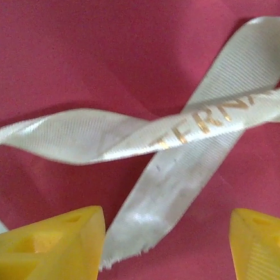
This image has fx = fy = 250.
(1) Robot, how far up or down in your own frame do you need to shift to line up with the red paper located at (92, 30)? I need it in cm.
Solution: 6.3 up
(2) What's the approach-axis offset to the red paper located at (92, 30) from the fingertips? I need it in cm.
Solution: 4.3
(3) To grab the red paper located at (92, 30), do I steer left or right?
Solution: left
